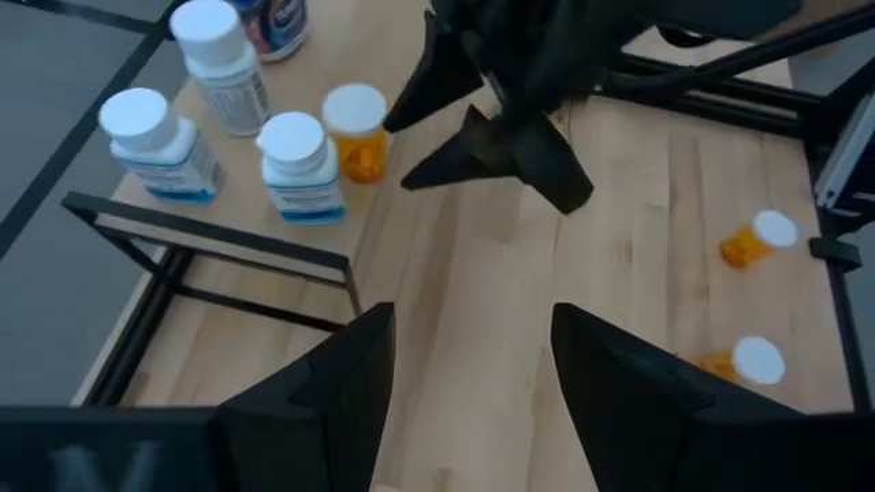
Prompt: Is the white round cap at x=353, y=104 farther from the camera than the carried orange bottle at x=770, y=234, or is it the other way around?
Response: carried orange bottle

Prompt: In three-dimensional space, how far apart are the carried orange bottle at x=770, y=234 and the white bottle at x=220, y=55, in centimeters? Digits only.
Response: 54.8

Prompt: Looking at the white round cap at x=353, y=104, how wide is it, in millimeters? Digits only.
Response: 44

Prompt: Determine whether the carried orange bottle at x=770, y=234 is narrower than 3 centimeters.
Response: no

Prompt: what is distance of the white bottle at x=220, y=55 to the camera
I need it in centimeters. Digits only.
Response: 30.3

